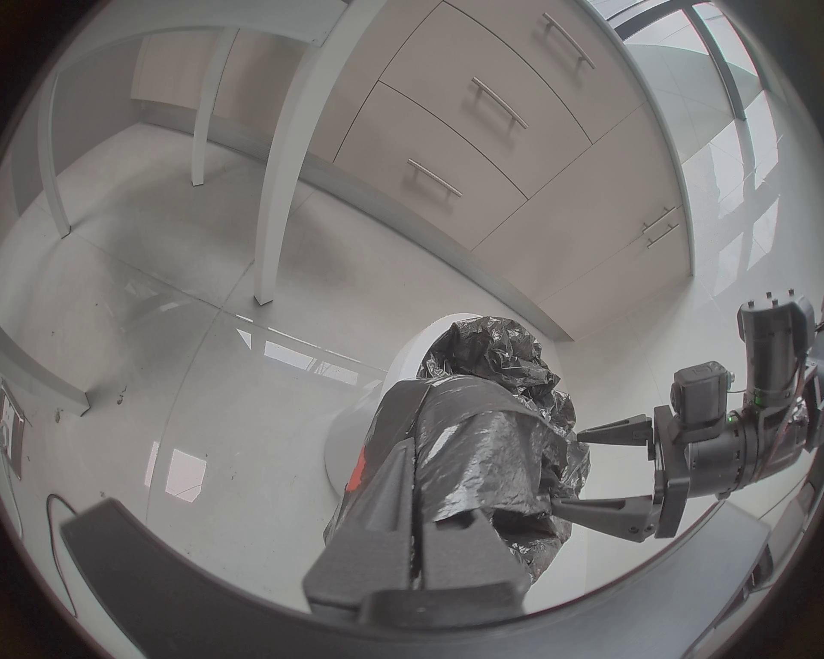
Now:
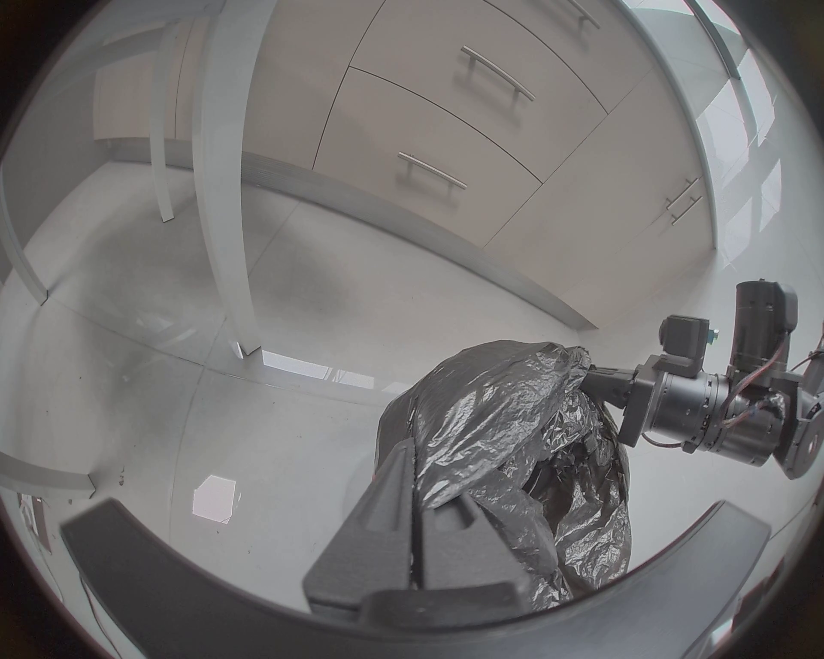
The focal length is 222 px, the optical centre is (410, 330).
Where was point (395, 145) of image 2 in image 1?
[407, 152]
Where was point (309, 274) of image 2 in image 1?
[319, 250]
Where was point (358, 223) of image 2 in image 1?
[365, 215]
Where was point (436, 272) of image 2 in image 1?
[428, 267]
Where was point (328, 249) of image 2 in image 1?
[337, 233]
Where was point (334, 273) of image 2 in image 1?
[340, 253]
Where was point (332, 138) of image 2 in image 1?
[355, 139]
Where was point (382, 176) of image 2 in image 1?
[391, 177]
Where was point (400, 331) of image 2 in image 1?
[391, 309]
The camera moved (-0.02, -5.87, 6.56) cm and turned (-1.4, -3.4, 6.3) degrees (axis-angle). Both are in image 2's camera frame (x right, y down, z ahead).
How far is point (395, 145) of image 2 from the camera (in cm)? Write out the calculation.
Match in image 1: (407, 152)
Lens distortion: too large to triangulate
Depth ≈ 35.4 cm
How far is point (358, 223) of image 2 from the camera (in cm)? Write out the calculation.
Match in image 1: (365, 215)
Lens distortion: too large to triangulate
Depth ≈ 55.1 cm
